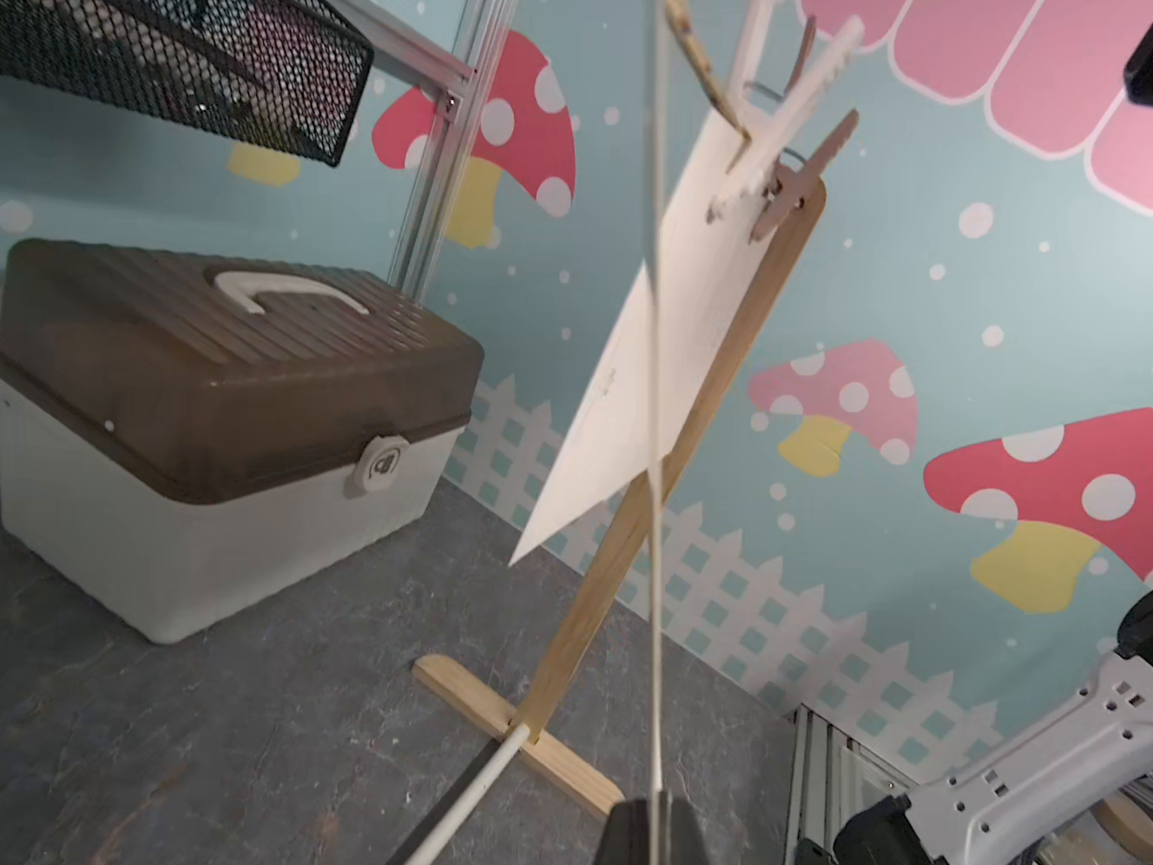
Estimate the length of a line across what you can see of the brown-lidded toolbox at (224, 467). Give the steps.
Real span ≈ 27.6 cm
Edge pixels: (209, 624), (244, 260)
Apparent span = √((244 − 209)² + (624 − 260)²) = 366 px
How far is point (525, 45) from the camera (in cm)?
67.4
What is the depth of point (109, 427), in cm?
36.3
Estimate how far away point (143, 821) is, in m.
0.340
